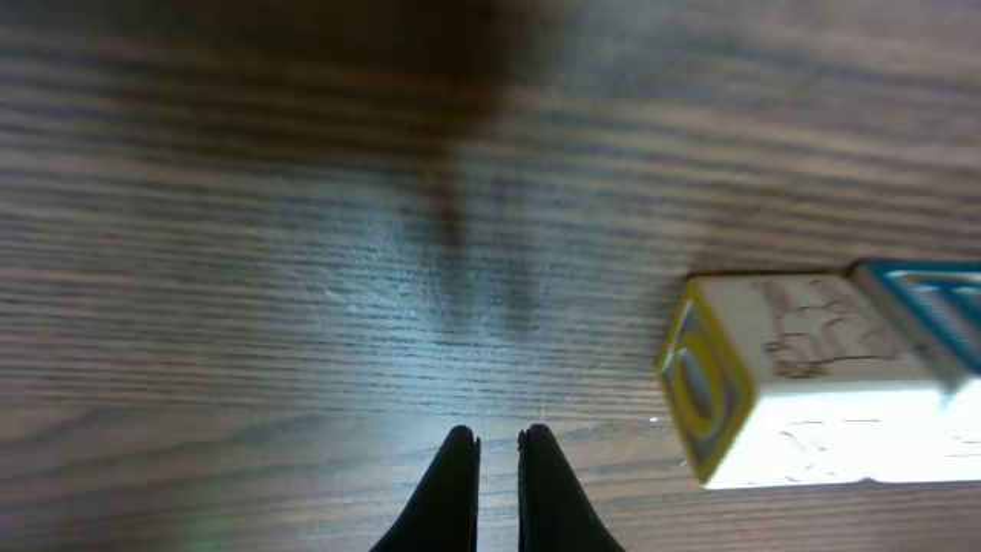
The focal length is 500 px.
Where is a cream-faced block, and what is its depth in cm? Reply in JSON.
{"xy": [794, 381], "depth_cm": 7.6}
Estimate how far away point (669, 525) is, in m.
0.169
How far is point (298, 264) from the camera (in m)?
0.089
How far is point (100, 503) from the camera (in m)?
0.137
